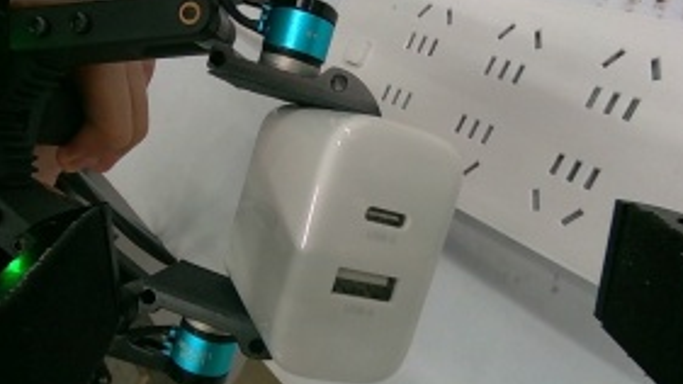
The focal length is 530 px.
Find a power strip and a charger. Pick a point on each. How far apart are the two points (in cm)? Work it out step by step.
Power strip: at (574, 108), depth: about 18.3 cm
Charger: at (339, 239), depth: about 7.8 cm
Gap across the image: about 9.7 cm
Depth gap = 18.3 - 7.8 = 10.5 cm
Straight-line distance = sqrt(gap across the image^2 + depth gap^2) = sqrt(9.7^2 + 10.5^2) = 14.3 cm
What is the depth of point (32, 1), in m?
0.117
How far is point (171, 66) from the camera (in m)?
0.431
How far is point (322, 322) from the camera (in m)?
0.080
